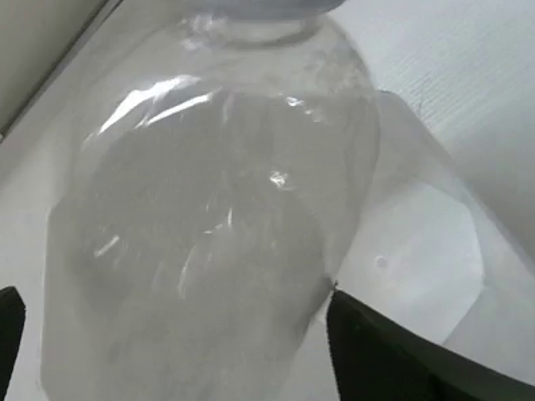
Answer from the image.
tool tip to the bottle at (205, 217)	0.068 metres
